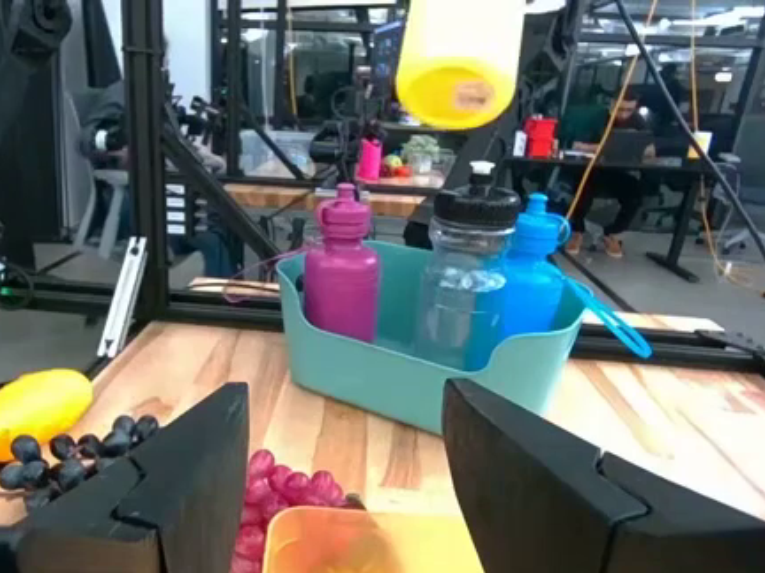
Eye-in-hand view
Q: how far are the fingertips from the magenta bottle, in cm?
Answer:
42.1 centimeters
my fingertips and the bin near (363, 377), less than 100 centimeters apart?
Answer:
yes
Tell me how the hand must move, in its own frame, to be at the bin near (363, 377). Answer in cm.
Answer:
right 4.3 centimeters, down 18.0 centimeters, forward 36.8 centimeters
